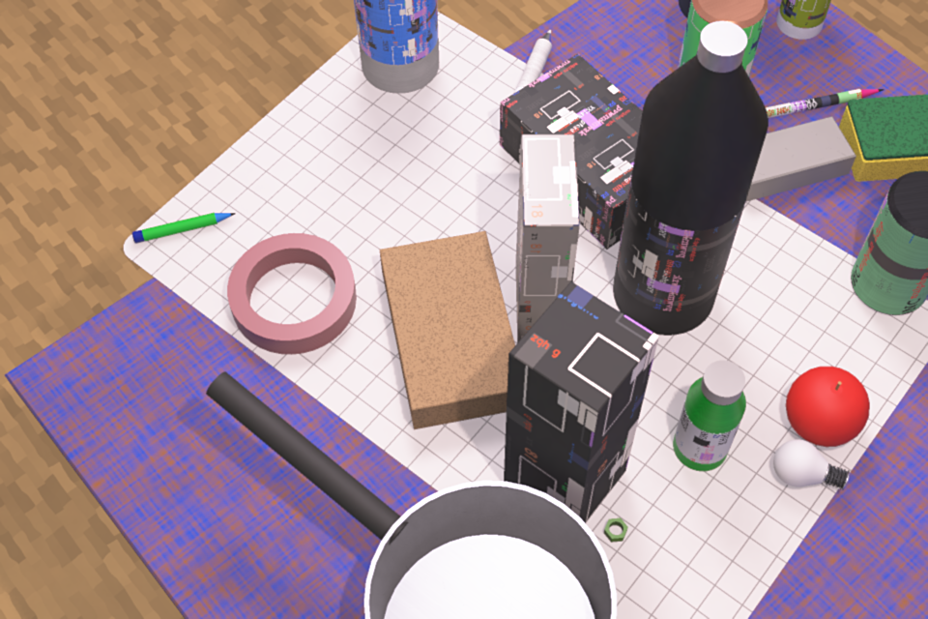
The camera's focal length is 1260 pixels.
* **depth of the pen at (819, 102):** 117.8 cm
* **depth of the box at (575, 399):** 79.2 cm
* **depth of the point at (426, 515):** 90.1 cm
